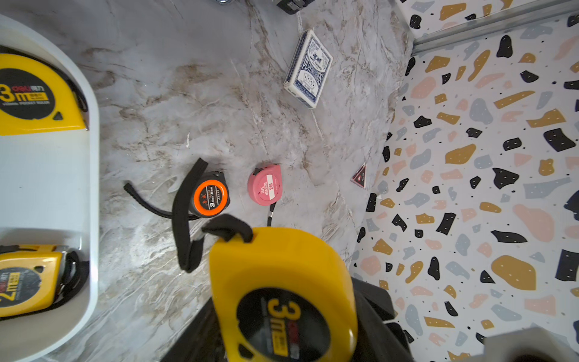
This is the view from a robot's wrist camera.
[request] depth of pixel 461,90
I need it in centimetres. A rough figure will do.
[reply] 50 centimetres.
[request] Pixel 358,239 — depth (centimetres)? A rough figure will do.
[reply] 65 centimetres.
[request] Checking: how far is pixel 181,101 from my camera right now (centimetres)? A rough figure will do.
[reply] 25 centimetres.
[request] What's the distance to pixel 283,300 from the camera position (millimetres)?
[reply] 69 millimetres.
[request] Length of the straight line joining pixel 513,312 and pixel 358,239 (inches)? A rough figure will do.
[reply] 13 inches.
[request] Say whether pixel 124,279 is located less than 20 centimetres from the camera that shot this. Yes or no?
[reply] No.
